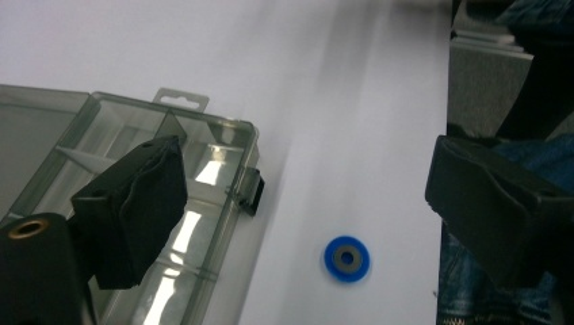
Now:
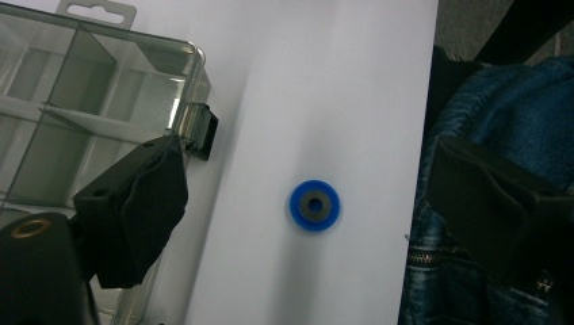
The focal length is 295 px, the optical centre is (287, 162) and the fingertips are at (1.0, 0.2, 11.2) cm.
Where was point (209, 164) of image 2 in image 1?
[255, 220]
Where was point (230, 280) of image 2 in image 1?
out of view
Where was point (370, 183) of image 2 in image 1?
[397, 241]
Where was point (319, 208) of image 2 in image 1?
[350, 261]
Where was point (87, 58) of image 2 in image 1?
[166, 133]
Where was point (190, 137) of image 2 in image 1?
[244, 194]
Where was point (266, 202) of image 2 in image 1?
[302, 254]
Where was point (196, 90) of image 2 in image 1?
[250, 158]
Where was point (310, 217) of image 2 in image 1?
[343, 269]
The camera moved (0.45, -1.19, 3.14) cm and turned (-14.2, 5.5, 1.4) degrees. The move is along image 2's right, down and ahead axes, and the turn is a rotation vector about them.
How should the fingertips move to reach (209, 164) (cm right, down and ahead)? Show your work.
Same point in image 1: (255, 220)
Lens distortion: small
Corrected for the turn = (255, 220) rotated by (14.2, -5.5, -1.4) degrees = (227, 148)
Shift in x = 227 - 209 = 18 px
Pixels from centre = 227 - 287 = -60 px
Depth = (focal length × move right - pixels from centre × move ahead) / shift = (295 × 0.45 - (-60) × 3.14) / 18 = (132.75 - (-188.4)) / 18 = 321.15 / 18 = 17.8 cm
Right of the camera = (x - centre x) × depth / focal length = (209 - 287) × 17.8 / 295 = -4.7 cm
Down from the camera = (y - centre y) × depth / focal length = (164 - 162) × 17.8 / 295 = 0.1 cm
From the fingertips = (right, down, depth) - fingertips = (-4.7, 0.1, 17.8) - (1.0, 0.2, 11.2) = (-5.7, -0.1, 6.6) cm
If I closed now, would that point be between the fingertips? no
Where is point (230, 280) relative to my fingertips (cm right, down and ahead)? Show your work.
Same point in image 1: out of view, so can't triangulate
Depth by eye ≈ 16.6 cm
Right of the camera = (x - centre x) × depth / focal length = (230 - 287) × 16.6 / 295 = -3.2 cm
Down from the camera = (y - centre y) × depth / focal length = (280 - 162) × 16.6 / 295 = 6.6 cm
From the fingertips = (right, down, depth) - fingertips = (-3.2, 6.6, 16.6) - (1.0, 0.2, 11.2) = (-4.2, 6.4, 5.4) cm
If I closed now, would that point be between the fingertips? no
